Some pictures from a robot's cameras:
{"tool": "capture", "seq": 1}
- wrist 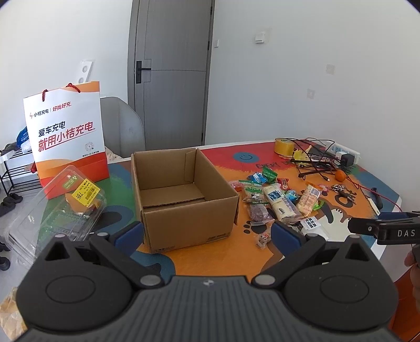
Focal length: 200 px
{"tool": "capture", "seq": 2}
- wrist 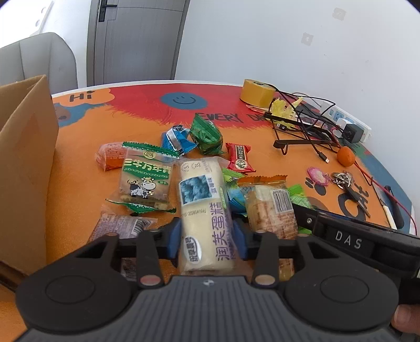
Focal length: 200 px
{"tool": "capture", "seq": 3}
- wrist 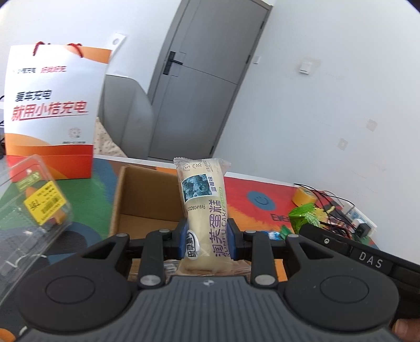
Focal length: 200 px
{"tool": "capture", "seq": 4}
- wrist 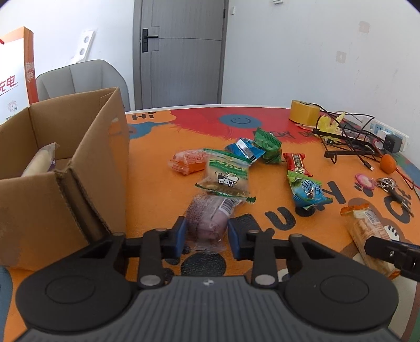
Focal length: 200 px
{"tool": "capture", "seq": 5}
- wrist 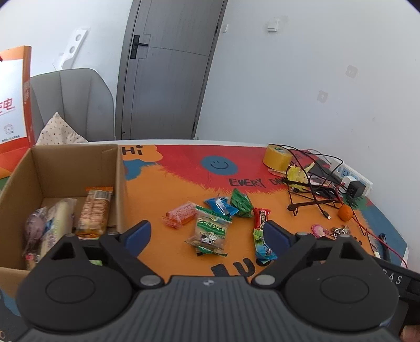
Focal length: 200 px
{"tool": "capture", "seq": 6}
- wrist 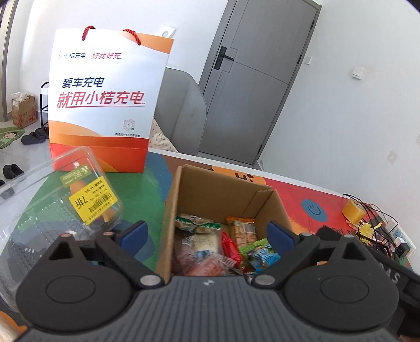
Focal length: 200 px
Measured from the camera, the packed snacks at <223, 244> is 25.6 cm away.
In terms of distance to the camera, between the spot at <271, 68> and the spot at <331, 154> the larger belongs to the spot at <271, 68>.
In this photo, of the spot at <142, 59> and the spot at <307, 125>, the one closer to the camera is the spot at <142, 59>.
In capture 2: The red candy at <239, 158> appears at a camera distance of 23.2 cm.
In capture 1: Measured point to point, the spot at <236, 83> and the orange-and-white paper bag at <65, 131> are 150.4 cm apart.
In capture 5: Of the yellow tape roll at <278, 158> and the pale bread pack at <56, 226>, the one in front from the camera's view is the pale bread pack.
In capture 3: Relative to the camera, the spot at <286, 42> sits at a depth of 123.8 cm.
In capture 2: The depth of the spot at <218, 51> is 111.1 cm.
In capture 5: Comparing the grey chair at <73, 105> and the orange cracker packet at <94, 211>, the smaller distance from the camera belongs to the orange cracker packet.
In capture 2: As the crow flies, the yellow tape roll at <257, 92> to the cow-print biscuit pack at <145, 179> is 34.8 cm.
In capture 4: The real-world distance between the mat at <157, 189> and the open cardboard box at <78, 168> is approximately 13.7 cm.
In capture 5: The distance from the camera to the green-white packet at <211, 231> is 27.2 cm.
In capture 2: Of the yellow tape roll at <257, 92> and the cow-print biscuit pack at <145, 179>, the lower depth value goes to the cow-print biscuit pack.
